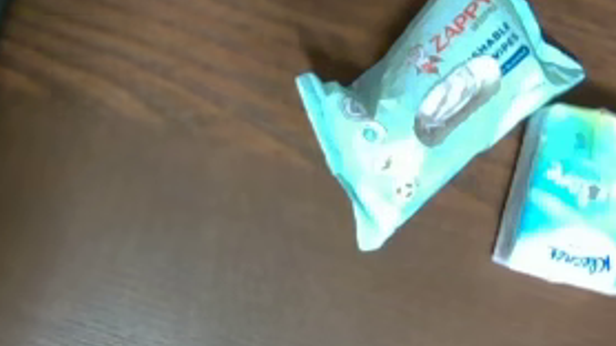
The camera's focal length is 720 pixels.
Judging by eye, the surface at 481,267 is 349 mm from the camera.
Judging by eye, the surface at 583,149 is 326 mm from the camera.
Judging by eye, the surface at 242,333 is 339 mm from the camera.
Judging by eye, the surface at 65,185 is 336 mm from the camera.
Judging by eye, the surface at 415,92 is 309 mm from the camera.
Judging by eye, the surface at 269,231 is 342 mm from the camera.
The estimated depth of the surface at 36,187 from the camera is 335 mm.
The surface at 65,185 and the surface at 242,333 sit about 111 mm from each other.
